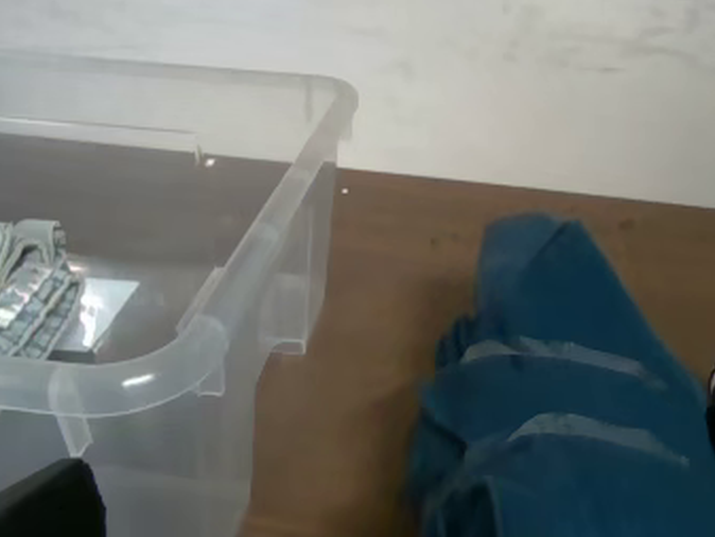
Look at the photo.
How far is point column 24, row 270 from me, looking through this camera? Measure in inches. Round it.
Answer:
15 inches.
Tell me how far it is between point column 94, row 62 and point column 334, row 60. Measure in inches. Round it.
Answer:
9 inches.
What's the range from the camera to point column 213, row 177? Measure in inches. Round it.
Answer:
17 inches.
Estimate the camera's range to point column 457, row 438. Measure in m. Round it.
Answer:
0.27 metres.
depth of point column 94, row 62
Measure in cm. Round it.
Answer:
42 centimetres.
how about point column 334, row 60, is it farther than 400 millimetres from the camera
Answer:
Yes.
